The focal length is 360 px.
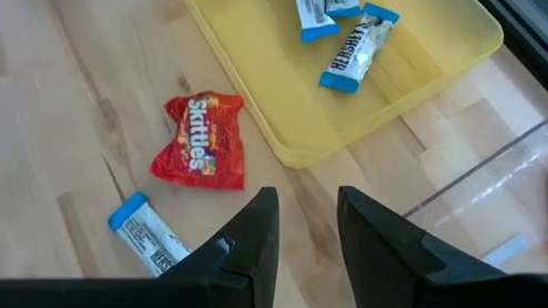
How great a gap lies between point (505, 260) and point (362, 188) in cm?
11.5

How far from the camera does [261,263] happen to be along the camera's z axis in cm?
6.7

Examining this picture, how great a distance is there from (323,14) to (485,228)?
8.53 inches

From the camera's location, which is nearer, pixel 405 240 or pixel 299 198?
pixel 405 240

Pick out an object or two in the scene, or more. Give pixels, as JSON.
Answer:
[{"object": "clear bin", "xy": [505, 169]}]

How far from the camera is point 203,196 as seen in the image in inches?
10.96

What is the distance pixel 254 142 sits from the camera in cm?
29.3

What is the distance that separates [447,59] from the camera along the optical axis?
311 millimetres

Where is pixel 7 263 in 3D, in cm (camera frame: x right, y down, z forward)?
(-19.3, 7.9, 26.4)

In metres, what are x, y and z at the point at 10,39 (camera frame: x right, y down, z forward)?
(-0.241, -0.105, 0.328)

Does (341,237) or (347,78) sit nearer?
(341,237)

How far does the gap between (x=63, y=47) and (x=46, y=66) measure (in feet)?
0.07

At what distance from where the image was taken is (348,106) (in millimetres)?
302

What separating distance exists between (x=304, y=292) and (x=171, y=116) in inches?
6.71

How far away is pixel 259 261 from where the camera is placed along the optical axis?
6.6cm

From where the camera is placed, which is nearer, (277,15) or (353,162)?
(353,162)

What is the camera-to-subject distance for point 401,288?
66 millimetres

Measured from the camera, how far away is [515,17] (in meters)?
0.32
